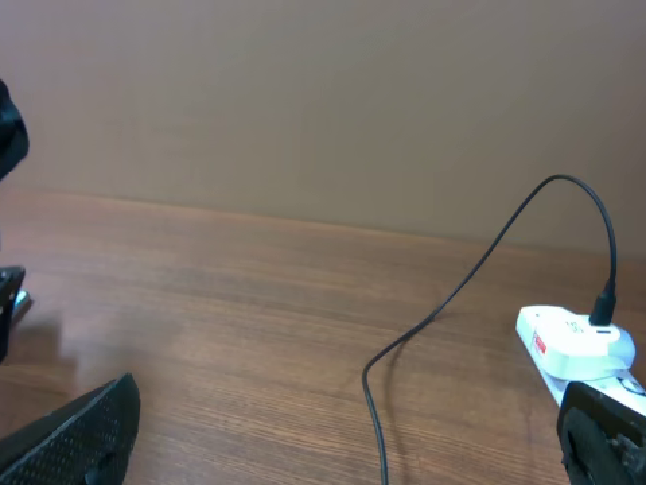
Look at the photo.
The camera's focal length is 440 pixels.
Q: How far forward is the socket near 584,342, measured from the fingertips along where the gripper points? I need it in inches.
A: 7.8
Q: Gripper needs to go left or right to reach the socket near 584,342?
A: right
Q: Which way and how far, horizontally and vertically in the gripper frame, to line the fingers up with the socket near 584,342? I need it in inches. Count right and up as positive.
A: 7.0, -5.3
